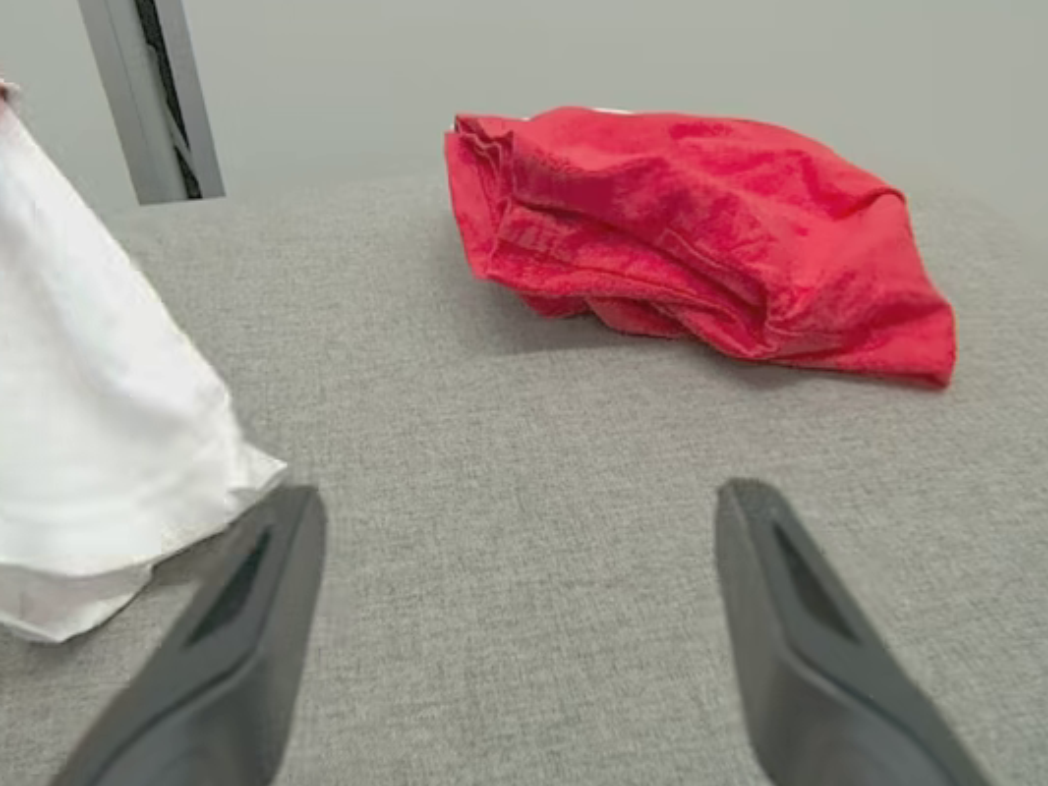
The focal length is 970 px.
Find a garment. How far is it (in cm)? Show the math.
Pixel: (687, 224)
Edges: (452, 198), (921, 264)
Apparent size = sqrt((921 - 452)^2 + (264 - 198)^2) = 474 px
Real size ≈ 15.2 cm
Depth = focal length * real size / apparent size = 970 * 15.2 / 474 = 31.1 cm
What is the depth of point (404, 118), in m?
0.757
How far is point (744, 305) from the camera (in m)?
0.295
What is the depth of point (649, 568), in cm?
24.0
